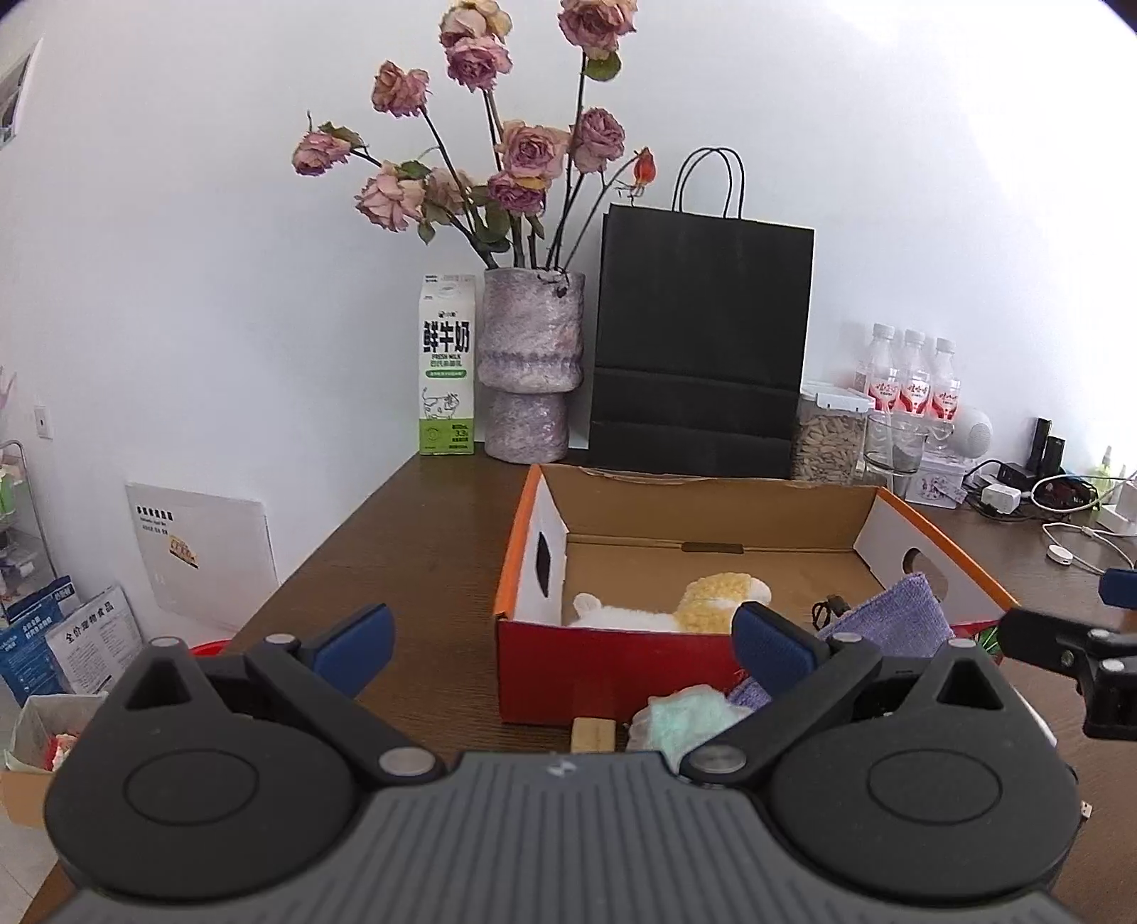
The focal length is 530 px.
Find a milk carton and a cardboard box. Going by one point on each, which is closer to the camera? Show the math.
Milk carton: pixel (448, 296), depth ~ 62.1 cm
Cardboard box: pixel (629, 540), depth ~ 46.5 cm
Comparison: 46.5 < 62.1
Answer: cardboard box
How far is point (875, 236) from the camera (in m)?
0.617
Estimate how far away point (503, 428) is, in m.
0.661
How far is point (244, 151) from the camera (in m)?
0.646
